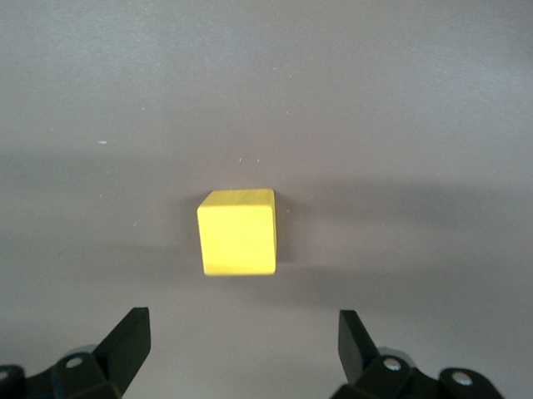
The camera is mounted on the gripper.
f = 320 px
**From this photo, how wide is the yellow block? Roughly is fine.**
Around 5 cm.

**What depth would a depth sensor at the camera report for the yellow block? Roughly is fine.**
Around 21 cm.

